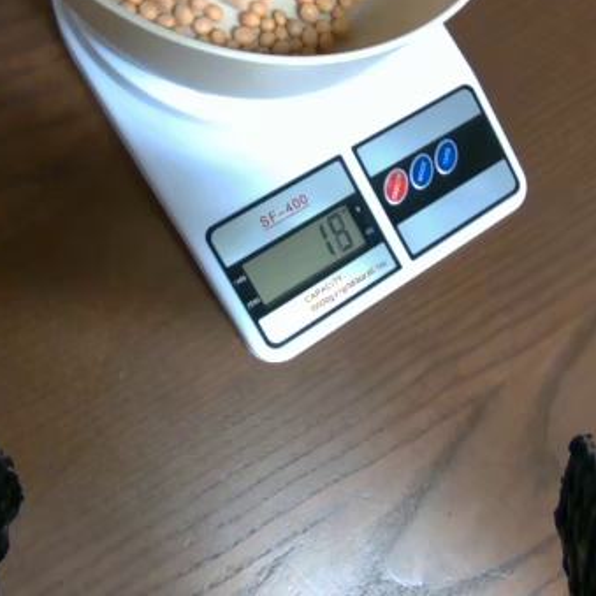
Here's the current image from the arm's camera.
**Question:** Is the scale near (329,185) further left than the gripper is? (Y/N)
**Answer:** N

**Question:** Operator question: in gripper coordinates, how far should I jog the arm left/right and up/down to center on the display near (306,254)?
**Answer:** It's 0.6 cm right and 2.1 cm down.

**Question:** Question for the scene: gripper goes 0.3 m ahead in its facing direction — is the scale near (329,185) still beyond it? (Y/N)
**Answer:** N

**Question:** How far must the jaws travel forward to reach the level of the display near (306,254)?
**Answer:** 14.4 cm in the pointing direction.

